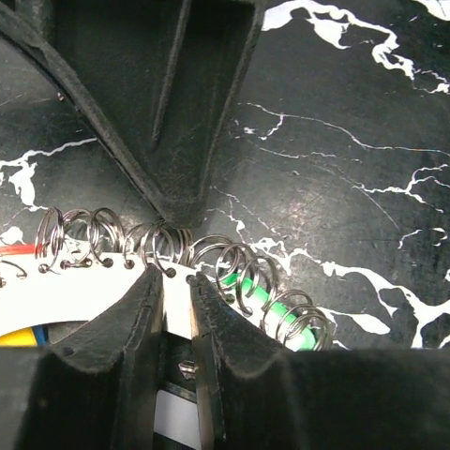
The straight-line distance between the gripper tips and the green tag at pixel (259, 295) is 0.036 m.
